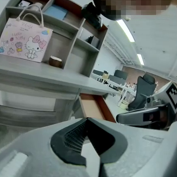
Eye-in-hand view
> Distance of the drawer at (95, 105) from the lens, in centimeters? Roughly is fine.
39
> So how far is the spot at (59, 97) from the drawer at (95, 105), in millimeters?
241
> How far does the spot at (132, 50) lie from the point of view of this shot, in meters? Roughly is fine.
2.93
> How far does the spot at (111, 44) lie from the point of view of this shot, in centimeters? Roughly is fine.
339
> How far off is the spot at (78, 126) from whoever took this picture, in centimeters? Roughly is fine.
8
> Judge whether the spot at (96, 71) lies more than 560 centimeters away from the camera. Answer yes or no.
No
